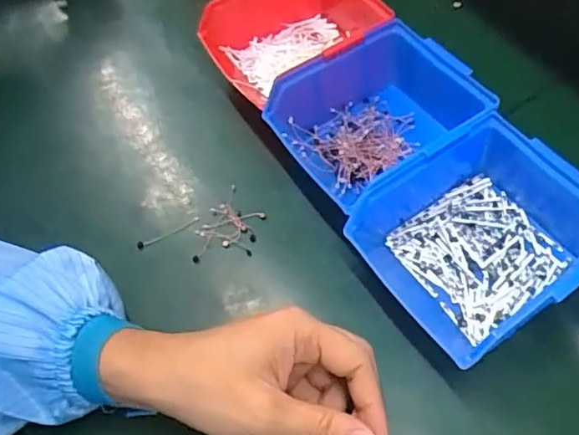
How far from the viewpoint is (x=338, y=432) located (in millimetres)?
295

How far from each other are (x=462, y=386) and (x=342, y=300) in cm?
9.9

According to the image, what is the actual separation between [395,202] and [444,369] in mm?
122

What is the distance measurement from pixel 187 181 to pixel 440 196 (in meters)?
0.207

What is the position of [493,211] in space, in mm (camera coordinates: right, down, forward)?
(151, -5, 407)

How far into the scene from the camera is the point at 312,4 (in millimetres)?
535

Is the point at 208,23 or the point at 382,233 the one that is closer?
the point at 382,233

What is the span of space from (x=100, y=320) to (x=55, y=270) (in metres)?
0.048

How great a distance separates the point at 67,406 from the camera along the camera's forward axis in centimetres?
33.5

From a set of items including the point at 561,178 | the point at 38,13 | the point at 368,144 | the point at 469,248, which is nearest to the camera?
the point at 561,178

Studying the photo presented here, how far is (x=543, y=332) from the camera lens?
0.356 meters

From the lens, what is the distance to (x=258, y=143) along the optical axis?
0.480 meters

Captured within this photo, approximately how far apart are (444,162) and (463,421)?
0.618 ft

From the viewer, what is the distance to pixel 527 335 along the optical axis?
35.8cm

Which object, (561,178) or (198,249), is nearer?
(561,178)

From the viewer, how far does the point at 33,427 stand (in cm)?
35.7

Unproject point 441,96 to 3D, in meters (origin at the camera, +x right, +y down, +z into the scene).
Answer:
(0.121, -0.096, 0.440)

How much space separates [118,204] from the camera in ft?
1.516

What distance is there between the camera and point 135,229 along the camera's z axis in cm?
44.3

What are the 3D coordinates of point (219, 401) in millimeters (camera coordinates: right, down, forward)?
(-36, 94, 289)

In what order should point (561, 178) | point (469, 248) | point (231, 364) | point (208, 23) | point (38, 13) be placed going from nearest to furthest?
point (231, 364), point (561, 178), point (469, 248), point (208, 23), point (38, 13)

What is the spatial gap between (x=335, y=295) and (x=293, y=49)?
23.1cm

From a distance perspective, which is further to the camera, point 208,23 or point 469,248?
point 208,23
